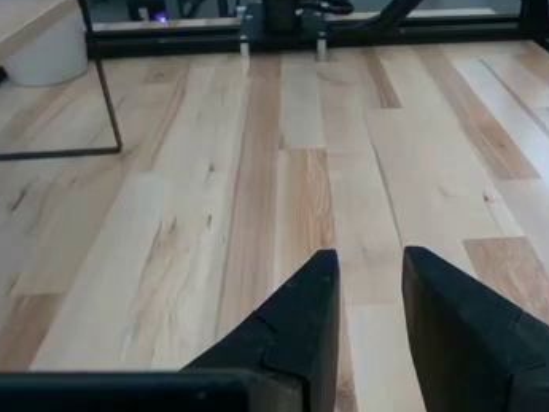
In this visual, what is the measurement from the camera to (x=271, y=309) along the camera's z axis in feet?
0.254

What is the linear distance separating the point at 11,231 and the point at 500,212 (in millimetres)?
372

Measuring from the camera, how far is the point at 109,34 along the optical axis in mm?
771

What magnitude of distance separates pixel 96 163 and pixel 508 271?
14.38 inches

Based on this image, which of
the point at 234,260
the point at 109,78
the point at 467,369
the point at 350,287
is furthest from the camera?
the point at 109,78

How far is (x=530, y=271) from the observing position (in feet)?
1.065

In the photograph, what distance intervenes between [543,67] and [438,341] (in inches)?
25.73

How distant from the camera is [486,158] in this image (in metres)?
0.443

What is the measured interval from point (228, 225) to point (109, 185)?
12.7cm

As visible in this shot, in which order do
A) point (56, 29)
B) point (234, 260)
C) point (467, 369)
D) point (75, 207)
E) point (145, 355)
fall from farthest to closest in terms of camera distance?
point (56, 29) > point (75, 207) > point (234, 260) > point (145, 355) > point (467, 369)

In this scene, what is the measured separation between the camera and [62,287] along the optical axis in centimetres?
35.2

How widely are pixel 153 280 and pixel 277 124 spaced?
0.778 ft

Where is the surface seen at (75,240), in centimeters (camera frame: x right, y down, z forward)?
(-14.5, 2.5, 39.4)

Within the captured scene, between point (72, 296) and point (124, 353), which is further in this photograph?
point (72, 296)

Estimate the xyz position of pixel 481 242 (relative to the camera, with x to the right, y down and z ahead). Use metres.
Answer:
(0.146, 0.026, 0.353)

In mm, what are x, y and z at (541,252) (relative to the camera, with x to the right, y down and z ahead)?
(184, 32, 339)

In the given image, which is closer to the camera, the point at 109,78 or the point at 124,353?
the point at 124,353

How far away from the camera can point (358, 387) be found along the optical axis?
26.9cm

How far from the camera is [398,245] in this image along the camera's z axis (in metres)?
0.358

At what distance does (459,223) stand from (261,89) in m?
0.319

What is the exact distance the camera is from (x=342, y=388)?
0.883 feet

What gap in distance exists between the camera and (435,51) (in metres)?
0.688

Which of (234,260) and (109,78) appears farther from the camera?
(109,78)
